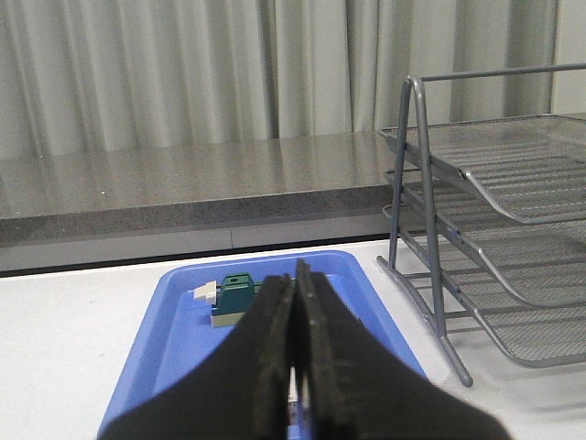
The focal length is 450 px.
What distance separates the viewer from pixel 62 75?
1.226 metres

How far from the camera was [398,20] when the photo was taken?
1268 mm

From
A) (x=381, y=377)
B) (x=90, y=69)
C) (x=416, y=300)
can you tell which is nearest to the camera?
(x=381, y=377)

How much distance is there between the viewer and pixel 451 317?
0.482 metres

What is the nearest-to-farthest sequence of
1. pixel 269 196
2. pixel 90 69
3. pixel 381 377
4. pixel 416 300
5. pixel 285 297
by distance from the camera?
pixel 381 377, pixel 285 297, pixel 416 300, pixel 269 196, pixel 90 69

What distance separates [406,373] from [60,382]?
0.479 metres

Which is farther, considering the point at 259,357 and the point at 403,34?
the point at 403,34

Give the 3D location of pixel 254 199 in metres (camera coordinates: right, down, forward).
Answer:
(-0.063, 0.000, 0.711)

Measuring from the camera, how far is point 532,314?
48.1 cm

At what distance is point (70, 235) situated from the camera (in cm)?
70.2

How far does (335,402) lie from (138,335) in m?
0.444

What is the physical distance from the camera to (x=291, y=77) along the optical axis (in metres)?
1.294

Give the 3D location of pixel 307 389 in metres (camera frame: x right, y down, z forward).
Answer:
(0.003, 0.036, 0.087)

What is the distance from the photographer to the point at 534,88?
1.367 metres

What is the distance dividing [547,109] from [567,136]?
0.882 metres

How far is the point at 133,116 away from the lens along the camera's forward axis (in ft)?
4.255

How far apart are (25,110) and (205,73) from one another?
509 mm

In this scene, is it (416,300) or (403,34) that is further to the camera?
(403,34)

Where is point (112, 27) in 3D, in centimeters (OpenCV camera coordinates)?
(-48.7, -46.2, 121.2)

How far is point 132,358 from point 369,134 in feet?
3.217

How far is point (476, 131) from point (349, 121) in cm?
70.7

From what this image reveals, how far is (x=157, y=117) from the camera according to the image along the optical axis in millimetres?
1268

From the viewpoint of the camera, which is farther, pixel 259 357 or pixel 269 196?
pixel 269 196
